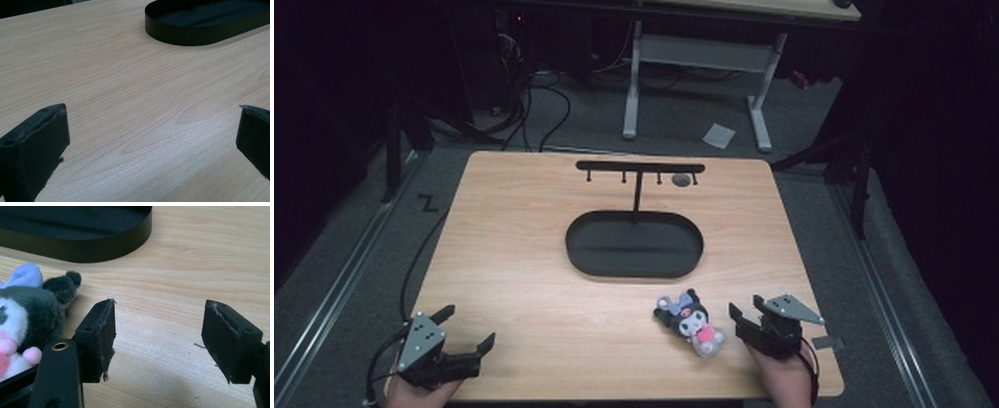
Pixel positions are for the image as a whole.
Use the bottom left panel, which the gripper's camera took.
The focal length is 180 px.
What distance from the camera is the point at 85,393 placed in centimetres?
12.6

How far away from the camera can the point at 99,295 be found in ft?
0.589

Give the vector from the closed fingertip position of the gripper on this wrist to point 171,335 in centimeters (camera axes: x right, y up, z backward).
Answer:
(1.6, -1.7, -3.7)

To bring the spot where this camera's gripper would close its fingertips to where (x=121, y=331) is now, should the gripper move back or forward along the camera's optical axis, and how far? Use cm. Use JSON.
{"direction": "forward", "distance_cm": 4.2}

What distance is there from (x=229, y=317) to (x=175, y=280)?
4.53 inches

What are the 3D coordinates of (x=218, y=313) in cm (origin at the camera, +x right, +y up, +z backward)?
(3.9, -0.3, -8.3)

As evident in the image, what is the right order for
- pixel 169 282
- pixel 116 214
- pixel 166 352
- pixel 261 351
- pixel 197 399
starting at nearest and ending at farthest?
1. pixel 261 351
2. pixel 197 399
3. pixel 166 352
4. pixel 169 282
5. pixel 116 214

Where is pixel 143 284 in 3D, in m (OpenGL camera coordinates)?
(0.009, 0.023, -0.185)

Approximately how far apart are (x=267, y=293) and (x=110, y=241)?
0.165 meters

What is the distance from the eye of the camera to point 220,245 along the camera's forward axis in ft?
0.722

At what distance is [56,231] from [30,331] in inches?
7.51

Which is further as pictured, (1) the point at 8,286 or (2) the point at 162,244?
(2) the point at 162,244

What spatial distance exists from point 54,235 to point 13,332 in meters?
0.183

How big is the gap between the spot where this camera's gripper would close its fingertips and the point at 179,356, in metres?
0.045

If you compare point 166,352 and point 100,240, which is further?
point 100,240

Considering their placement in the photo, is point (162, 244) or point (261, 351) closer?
point (261, 351)

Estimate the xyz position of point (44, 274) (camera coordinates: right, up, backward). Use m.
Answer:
(-0.099, 0.036, -0.205)

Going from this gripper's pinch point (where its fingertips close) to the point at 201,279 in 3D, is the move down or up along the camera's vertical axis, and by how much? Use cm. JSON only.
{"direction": "up", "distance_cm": 3.5}

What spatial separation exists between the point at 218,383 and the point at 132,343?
0.068 meters

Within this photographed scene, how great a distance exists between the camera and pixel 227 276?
7.38 inches

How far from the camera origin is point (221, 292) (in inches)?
6.87

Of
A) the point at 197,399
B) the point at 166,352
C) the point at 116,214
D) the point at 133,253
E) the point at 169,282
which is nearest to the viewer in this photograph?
the point at 197,399

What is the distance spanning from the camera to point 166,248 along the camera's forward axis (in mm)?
221

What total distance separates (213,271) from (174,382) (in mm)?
126

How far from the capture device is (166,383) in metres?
0.126

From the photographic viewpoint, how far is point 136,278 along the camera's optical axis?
0.191 meters

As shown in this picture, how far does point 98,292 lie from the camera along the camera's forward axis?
0.182m
